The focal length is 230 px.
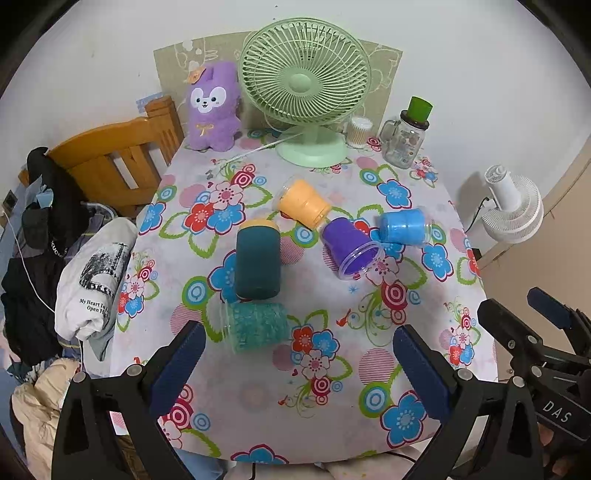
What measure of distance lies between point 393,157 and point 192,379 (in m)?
0.615

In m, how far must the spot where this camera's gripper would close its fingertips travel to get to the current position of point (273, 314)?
0.148

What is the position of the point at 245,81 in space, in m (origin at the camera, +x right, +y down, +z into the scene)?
(-0.089, -0.302, 0.294)

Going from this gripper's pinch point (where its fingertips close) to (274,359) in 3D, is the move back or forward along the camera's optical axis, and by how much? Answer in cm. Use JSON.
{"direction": "forward", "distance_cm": 16.2}

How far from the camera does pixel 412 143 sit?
432 millimetres

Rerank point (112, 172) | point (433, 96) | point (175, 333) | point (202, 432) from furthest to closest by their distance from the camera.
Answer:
point (112, 172)
point (433, 96)
point (175, 333)
point (202, 432)

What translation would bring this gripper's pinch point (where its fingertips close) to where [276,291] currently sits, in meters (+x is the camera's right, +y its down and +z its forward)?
(-0.029, 0.011, 0.175)

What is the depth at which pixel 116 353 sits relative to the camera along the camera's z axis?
10.37 inches

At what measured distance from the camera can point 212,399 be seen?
256 mm

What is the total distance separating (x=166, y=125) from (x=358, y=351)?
66.9cm

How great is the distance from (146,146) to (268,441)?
2.594 feet

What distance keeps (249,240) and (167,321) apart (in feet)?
0.604

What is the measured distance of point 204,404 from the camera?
0.825ft

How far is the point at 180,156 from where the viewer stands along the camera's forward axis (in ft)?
1.590

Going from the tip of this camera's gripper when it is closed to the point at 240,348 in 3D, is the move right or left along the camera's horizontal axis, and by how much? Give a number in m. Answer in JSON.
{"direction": "left", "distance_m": 0.068}

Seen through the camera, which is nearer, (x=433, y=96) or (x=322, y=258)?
(x=322, y=258)

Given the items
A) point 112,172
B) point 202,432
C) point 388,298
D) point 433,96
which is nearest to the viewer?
point 202,432

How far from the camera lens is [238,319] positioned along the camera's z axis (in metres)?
0.252

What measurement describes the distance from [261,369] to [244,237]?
7.40 inches

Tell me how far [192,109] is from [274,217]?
340mm

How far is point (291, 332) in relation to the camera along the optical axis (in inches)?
12.31

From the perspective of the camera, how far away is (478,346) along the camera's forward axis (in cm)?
30.1

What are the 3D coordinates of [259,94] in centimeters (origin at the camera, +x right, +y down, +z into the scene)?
(-6.6, -28.0, 31.4)

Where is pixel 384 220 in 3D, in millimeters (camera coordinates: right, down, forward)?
(150, -63, 366)

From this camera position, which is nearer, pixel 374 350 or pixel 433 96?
pixel 374 350

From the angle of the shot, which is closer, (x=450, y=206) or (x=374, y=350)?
(x=374, y=350)

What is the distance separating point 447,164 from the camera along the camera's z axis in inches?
25.00
